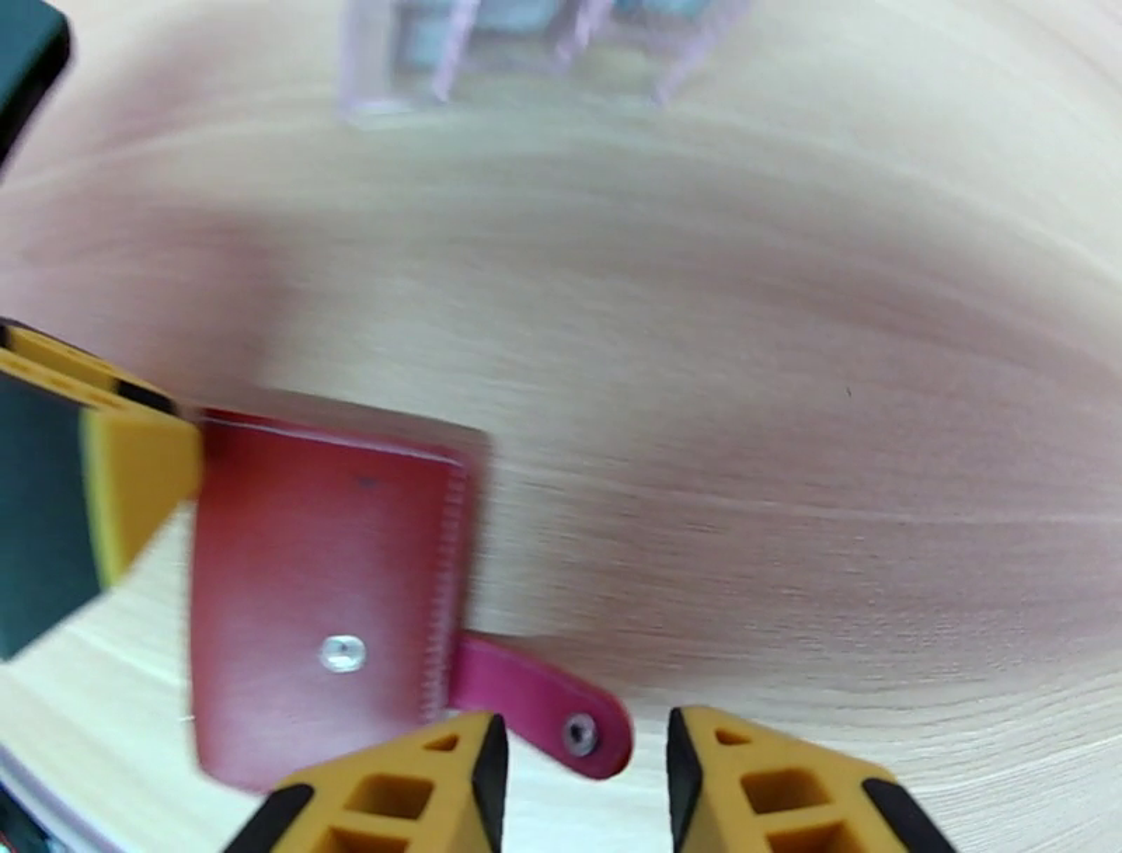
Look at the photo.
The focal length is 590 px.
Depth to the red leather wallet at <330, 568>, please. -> 12.6 centimeters
